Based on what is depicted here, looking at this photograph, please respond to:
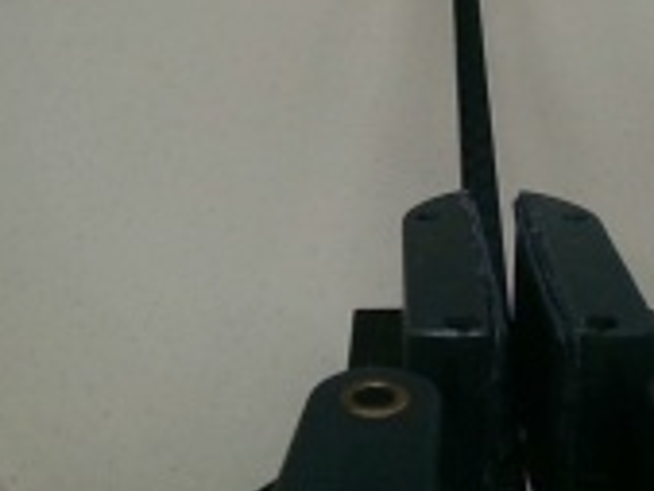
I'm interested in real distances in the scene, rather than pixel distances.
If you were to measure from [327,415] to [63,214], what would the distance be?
0.117 metres

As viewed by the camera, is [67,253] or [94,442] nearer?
[94,442]

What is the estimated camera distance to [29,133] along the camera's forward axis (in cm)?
18.6

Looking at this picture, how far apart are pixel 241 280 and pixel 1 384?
4.5cm

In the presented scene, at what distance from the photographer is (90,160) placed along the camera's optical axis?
0.181m

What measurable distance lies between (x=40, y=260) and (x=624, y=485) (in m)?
0.125

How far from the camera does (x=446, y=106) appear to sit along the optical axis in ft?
0.590

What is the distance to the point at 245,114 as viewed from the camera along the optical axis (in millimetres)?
184

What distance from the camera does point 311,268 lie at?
161 millimetres

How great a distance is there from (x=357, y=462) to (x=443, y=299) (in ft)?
0.076

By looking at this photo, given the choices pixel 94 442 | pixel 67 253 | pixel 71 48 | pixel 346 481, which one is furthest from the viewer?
pixel 71 48

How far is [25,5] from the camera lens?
0.683 ft

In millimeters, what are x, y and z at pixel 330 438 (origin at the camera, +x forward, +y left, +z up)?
(67, 0, -15)

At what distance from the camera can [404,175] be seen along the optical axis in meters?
0.171

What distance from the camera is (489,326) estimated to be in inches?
3.07

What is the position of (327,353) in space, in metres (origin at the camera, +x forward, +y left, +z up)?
(0.151, 0.000, -0.019)

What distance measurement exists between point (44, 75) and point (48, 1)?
0.025 metres

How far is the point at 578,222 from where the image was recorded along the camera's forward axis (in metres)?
0.096

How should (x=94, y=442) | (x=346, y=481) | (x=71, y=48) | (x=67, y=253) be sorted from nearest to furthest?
(x=346, y=481), (x=94, y=442), (x=67, y=253), (x=71, y=48)

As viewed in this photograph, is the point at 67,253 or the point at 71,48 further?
the point at 71,48

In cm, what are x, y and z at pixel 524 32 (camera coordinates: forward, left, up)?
(18.9, -4.6, 4.9)

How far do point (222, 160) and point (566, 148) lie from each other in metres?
0.072

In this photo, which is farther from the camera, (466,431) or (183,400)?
(183,400)
